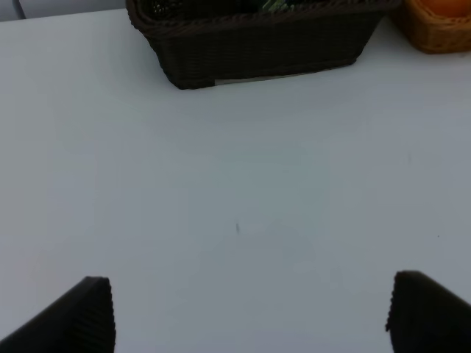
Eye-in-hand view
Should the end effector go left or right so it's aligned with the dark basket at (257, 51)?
right
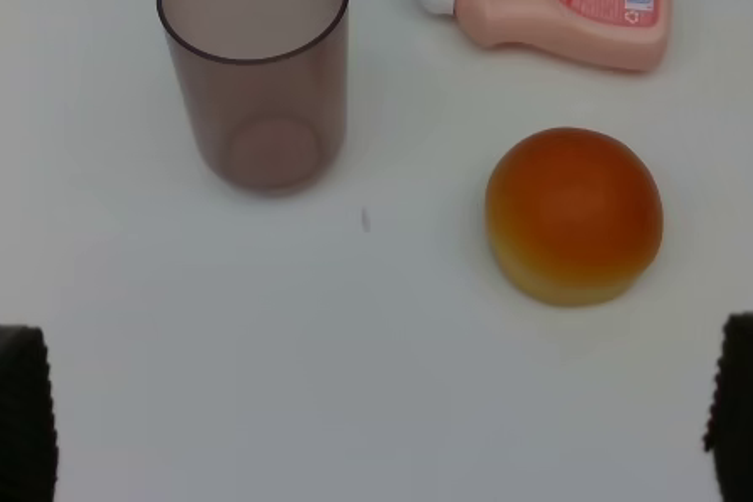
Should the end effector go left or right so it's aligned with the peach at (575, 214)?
right
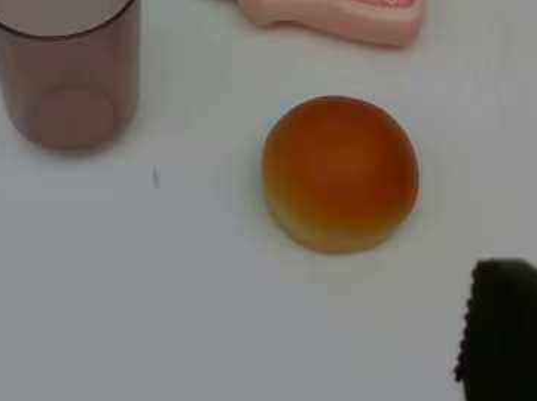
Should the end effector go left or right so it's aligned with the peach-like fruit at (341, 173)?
right
